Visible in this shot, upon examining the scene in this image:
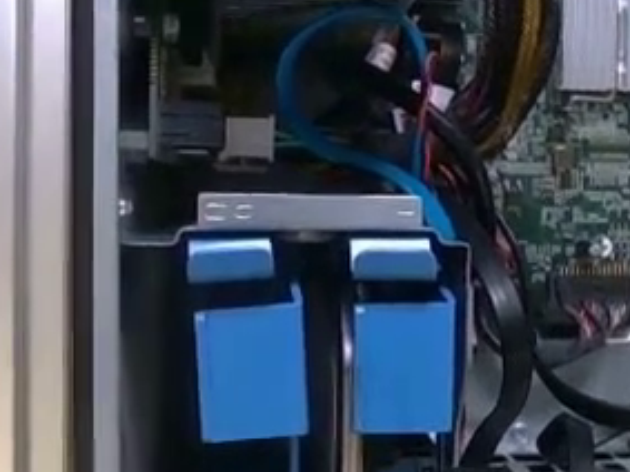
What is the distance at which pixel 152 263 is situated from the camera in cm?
17.5

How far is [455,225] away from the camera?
0.22 m

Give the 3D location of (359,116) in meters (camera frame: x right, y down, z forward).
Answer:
(0.013, -0.033, 0.242)

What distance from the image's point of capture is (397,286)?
6.94 inches

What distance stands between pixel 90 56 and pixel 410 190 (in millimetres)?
92

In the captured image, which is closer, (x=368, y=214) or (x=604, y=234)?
(x=368, y=214)

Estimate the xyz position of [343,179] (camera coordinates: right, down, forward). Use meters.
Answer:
(0.008, -0.015, 0.229)

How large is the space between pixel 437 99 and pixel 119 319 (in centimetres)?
14.0

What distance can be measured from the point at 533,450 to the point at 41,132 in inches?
8.16

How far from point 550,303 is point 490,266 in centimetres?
10.6

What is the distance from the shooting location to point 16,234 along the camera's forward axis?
0.32 m

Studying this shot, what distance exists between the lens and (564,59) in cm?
30.0

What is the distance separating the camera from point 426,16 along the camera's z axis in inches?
11.66

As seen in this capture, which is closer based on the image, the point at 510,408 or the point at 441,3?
the point at 510,408

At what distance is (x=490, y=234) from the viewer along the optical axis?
239 mm

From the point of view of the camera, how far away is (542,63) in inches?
9.42

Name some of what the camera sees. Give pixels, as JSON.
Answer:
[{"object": "blue wire", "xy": [288, 87]}]

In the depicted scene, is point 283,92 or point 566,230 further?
point 566,230
